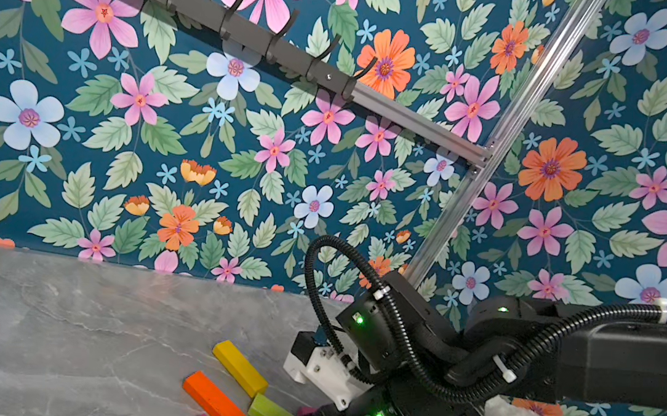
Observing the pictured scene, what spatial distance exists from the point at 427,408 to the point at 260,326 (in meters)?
0.405

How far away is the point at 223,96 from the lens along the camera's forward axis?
635 mm

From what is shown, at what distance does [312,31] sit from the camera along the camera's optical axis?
65.5cm

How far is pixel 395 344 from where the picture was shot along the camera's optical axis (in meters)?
0.351

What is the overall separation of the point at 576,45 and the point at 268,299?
738mm

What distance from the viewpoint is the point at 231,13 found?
0.550 meters

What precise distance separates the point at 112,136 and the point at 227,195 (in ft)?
0.673

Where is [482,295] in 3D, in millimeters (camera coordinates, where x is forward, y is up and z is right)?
(895, -176, 300)

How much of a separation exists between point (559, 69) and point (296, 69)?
55.5 cm

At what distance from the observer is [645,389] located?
28.5 centimetres

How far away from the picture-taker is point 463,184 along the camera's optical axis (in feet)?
3.144

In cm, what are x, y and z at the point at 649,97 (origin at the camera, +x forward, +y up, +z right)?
(77.4, 16.4, 50.7)

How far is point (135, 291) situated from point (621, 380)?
0.584 m

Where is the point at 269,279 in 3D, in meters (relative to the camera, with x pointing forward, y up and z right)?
(0.830, -0.141, -0.137)

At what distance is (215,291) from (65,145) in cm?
31.8

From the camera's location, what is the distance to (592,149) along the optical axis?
2.675 feet

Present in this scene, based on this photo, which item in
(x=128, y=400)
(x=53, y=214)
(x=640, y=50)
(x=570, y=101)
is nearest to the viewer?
(x=128, y=400)

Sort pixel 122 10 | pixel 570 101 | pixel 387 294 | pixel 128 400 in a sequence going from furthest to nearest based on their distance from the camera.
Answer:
pixel 570 101 > pixel 122 10 > pixel 128 400 > pixel 387 294

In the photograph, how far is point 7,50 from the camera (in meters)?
0.480

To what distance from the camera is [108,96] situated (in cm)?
55.6

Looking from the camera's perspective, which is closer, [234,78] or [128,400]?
[128,400]

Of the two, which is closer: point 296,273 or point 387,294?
point 387,294

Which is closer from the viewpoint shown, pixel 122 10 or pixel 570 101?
pixel 122 10
